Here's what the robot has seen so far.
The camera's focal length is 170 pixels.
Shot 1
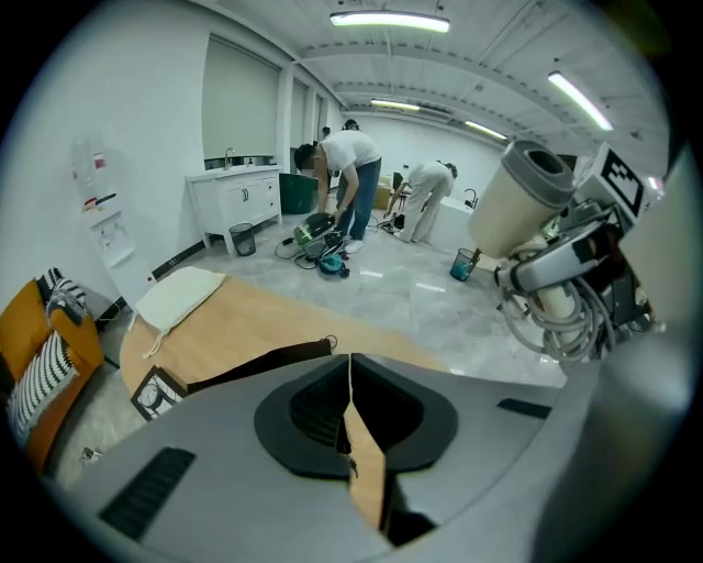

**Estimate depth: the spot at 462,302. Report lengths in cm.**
122 cm.

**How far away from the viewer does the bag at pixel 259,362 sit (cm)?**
32 cm.

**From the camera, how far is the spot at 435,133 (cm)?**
325 cm.

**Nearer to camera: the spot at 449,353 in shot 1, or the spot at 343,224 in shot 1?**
The spot at 449,353 in shot 1.

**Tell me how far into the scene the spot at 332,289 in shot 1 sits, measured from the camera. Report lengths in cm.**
120 cm.

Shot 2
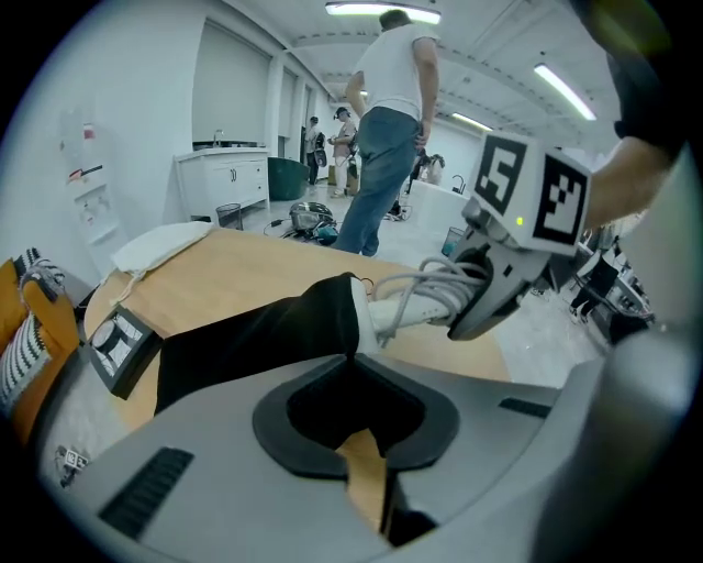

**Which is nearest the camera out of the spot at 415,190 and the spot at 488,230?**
The spot at 488,230.

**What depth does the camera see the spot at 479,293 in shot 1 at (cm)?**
135 cm.

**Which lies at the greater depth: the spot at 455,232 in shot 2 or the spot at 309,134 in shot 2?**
The spot at 309,134 in shot 2.

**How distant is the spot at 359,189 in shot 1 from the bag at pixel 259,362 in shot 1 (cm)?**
158 cm.

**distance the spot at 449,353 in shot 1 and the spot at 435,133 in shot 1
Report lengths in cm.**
512 cm.

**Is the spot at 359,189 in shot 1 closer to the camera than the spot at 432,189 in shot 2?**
Yes.

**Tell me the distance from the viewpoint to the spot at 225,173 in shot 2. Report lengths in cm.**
116 cm.

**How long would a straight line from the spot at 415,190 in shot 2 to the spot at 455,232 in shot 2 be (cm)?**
84 cm.

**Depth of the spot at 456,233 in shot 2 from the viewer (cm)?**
142 cm.

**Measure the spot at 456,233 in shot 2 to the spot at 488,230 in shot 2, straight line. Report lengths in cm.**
163 cm.

